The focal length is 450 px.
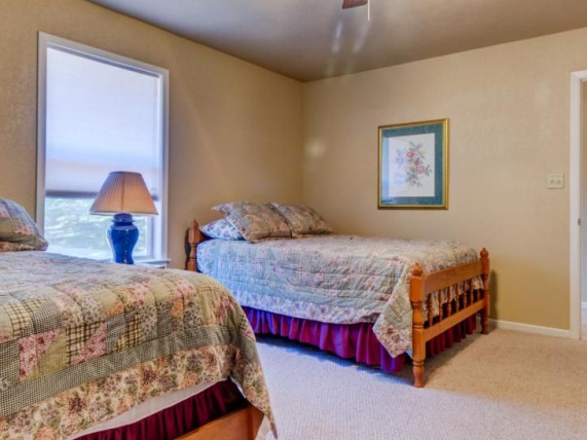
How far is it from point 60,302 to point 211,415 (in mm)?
600

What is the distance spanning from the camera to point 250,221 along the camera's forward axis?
3472 millimetres

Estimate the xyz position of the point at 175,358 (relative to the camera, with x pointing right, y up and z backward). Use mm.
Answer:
(-325, -381, -1260)

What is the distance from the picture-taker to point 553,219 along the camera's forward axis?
3.38m

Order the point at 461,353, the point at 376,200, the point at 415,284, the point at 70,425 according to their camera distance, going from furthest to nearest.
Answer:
the point at 376,200 > the point at 461,353 > the point at 415,284 > the point at 70,425

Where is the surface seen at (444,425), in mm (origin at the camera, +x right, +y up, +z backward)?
(677, -914, -2017)

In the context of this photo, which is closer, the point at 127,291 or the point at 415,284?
the point at 127,291

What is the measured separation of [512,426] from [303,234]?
2.20 metres

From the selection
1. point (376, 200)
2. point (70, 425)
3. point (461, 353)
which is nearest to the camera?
point (70, 425)

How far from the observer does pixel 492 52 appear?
3.60 meters

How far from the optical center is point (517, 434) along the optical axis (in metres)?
1.93

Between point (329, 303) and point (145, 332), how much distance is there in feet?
5.65

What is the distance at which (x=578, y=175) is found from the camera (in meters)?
3.27

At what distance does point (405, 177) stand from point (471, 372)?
1.95 m

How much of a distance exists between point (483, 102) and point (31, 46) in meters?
3.30

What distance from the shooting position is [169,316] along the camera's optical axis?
4.14ft

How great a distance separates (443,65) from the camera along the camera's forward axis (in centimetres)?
385

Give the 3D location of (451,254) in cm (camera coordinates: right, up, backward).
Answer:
(106, -23, -298)

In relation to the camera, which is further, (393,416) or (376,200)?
(376,200)

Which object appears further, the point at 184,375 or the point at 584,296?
the point at 584,296

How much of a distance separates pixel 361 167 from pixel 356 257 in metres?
1.84

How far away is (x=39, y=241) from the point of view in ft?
7.24

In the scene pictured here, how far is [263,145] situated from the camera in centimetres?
435
